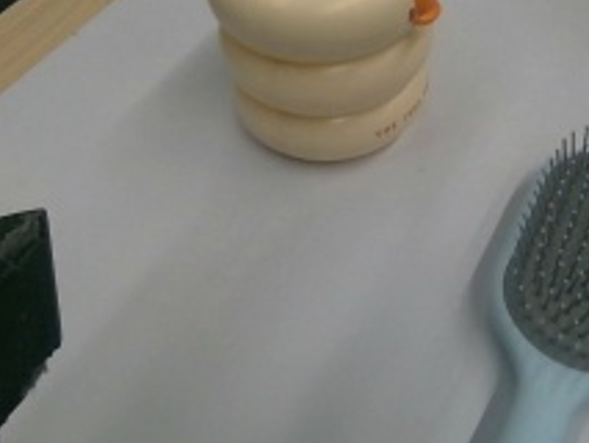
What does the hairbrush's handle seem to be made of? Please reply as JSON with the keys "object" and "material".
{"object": "hairbrush handle", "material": "plastic"}

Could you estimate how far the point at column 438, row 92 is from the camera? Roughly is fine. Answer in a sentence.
Judging by eye, the point at column 438, row 92 is 33 centimetres from the camera.

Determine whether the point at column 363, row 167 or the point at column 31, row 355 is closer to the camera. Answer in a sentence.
Between the point at column 363, row 167 and the point at column 31, row 355, the one more in the foreground is the point at column 31, row 355.

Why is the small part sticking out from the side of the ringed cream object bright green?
The small part on the side of the ringed cream object is actually orange, not green.

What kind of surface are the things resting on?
A plain, light grey or white surface

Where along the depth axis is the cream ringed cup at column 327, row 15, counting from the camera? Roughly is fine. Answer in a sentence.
The cream ringed cup at column 327, row 15 lies at roughly 23 centimetres from the camera.

